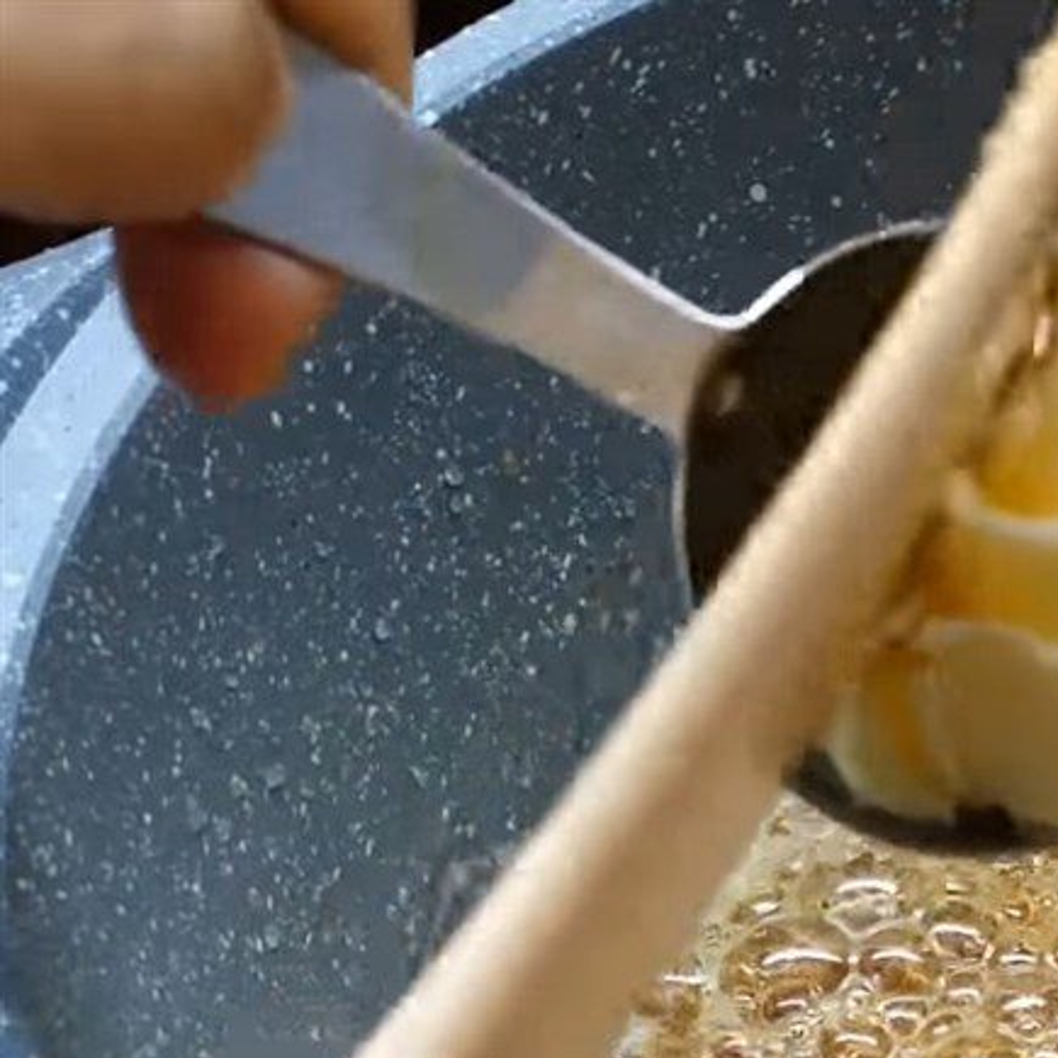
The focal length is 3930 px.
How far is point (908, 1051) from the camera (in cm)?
42.9
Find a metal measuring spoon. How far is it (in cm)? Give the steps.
Position in the image: (597, 329)
Opposite edges: (290, 59), (1042, 833)
Apparent size = sqrt((1042 - 290)^2 + (833 - 59)^2) = 1079 px
Real size ≈ 9.1 cm
Distance = focal length * real size / apparent size = 3930 * 9.1 / 1079 = 33.1 cm
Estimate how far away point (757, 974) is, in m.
0.438
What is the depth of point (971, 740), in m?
0.322
